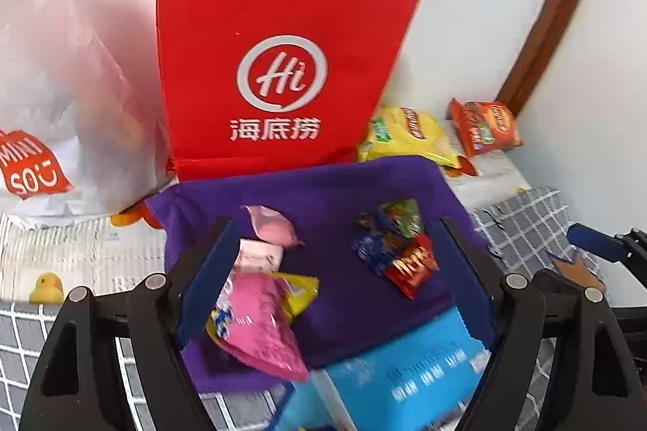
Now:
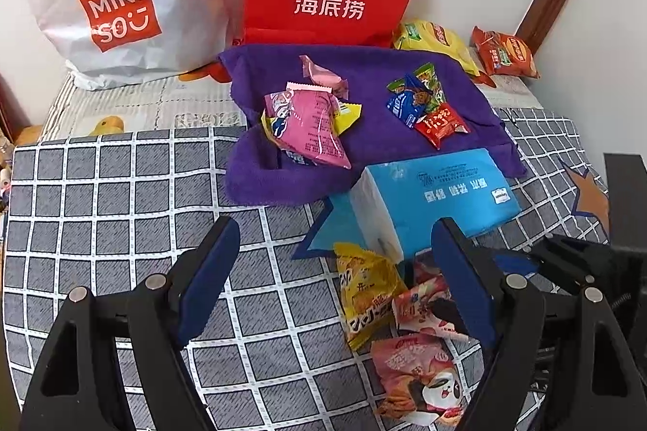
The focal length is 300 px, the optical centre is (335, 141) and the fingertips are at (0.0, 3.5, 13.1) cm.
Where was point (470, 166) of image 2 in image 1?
[446, 340]
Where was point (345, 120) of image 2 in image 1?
[299, 302]
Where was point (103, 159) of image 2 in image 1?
[49, 334]
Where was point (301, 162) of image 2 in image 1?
[251, 367]
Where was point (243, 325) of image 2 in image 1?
out of view
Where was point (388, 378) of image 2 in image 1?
out of view
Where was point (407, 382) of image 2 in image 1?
out of view
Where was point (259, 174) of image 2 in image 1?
[208, 380]
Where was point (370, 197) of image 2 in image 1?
[331, 400]
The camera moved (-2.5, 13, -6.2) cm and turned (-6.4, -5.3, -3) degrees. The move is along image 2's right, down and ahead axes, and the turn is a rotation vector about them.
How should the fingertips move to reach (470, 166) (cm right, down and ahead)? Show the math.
Same point in image 1: (446, 340)
Lens distortion: too large to triangulate
Depth ≈ 27.6 cm
Right of the camera ≈ 13.4 cm
Down from the camera ≈ 2.5 cm
Offset = (right, down, depth) - fingertips = (13.4, 2.5, 27.6) - (0.0, 3.5, 13.1) = (13.4, -1.0, 14.5) cm
Is that point where the fingertips would close? no
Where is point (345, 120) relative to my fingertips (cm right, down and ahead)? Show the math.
Same point in image 1: (299, 302)
Lens distortion: too large to triangulate
Depth ≈ 30.5 cm
Right of the camera = (x - centre x) * depth / focal length = (345 - 335) * 30.5 / 300 = 1.0 cm
Down from the camera = (y - centre y) * depth / focal length = (120 - 141) * 30.5 / 300 = -2.1 cm
Offset = (right, down, depth) - fingertips = (1.0, -2.1, 30.5) - (0.0, 3.5, 13.1) = (1.0, -5.6, 17.4) cm
Is that point where the fingertips would close? no
